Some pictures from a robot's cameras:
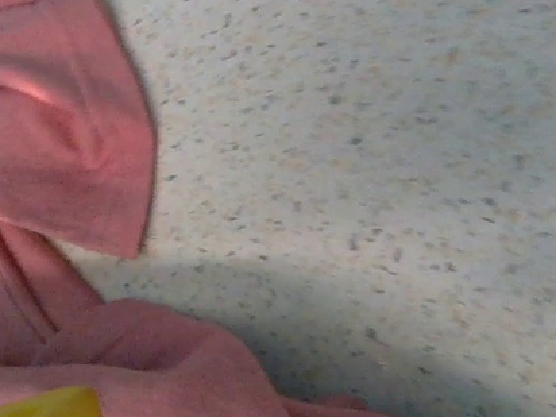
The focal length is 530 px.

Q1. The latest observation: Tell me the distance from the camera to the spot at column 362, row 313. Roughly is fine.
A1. Looks like 178 mm.

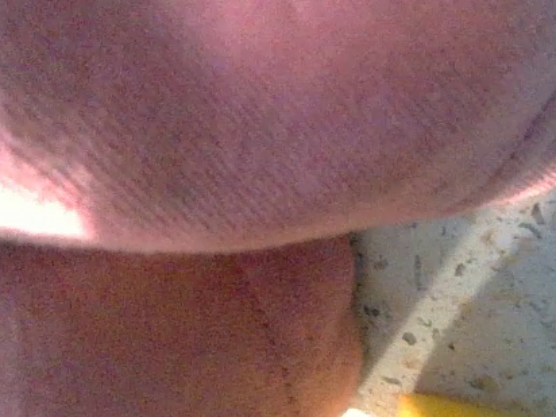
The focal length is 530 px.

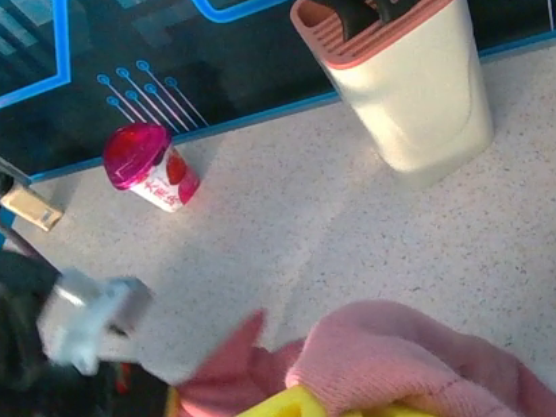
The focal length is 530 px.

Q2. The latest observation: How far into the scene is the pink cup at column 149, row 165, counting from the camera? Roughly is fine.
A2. Around 663 mm.

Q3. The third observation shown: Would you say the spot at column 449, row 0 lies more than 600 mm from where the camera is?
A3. no

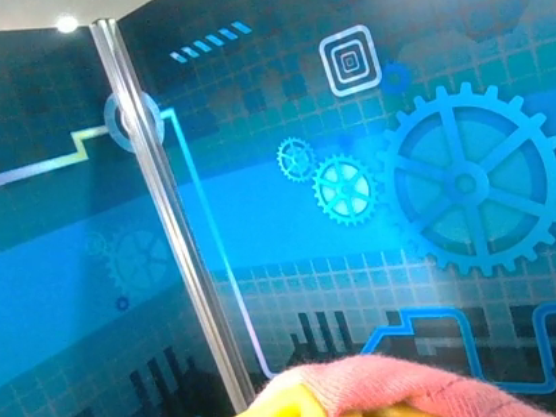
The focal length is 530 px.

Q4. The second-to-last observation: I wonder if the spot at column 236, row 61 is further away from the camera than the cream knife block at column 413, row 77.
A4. yes

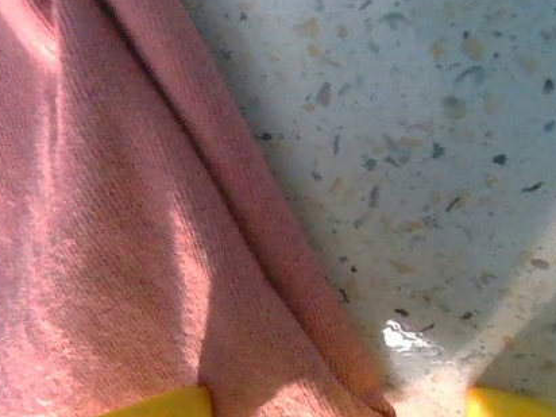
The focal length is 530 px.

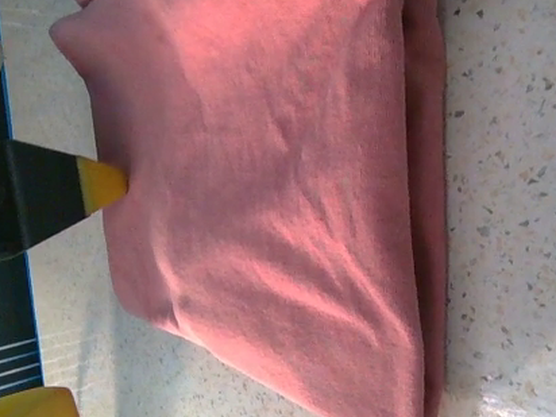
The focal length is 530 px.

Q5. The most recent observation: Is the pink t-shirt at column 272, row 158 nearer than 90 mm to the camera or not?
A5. no

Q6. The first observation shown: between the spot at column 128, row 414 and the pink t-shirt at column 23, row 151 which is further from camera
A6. Probably the pink t-shirt at column 23, row 151.

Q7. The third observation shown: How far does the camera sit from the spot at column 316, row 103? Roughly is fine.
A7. Maybe 724 mm.

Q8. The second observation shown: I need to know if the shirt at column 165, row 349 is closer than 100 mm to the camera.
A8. yes

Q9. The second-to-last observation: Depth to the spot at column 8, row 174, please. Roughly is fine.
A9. The spot at column 8, row 174 sits about 107 mm away.

